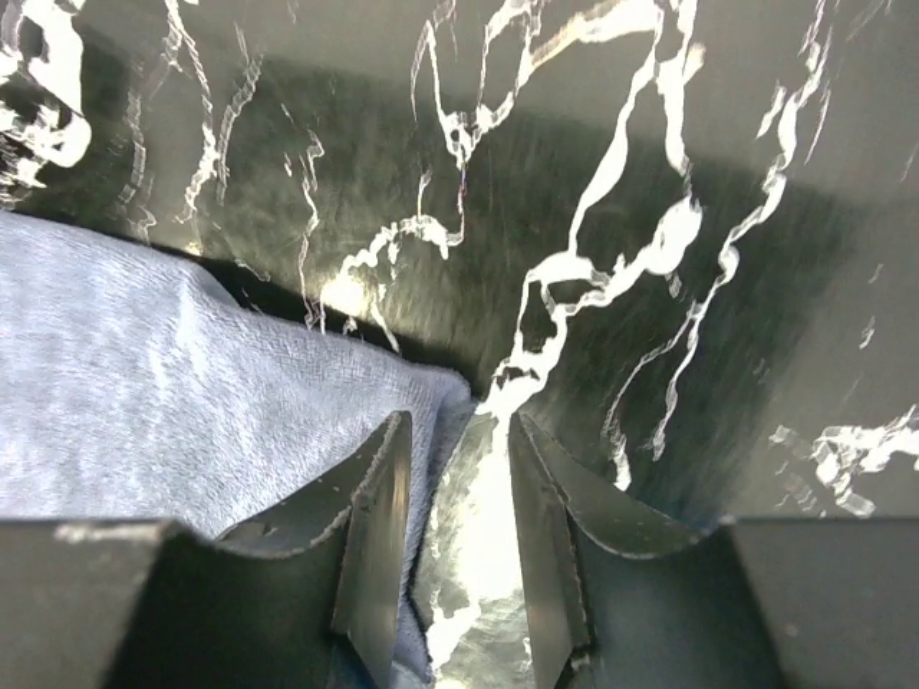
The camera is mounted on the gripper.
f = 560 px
sensor-to-grey towel at (154, 398) distance (millimetres):
217
the grey towel at (154, 398) lateral offset from jaws (millimetres):
left 119
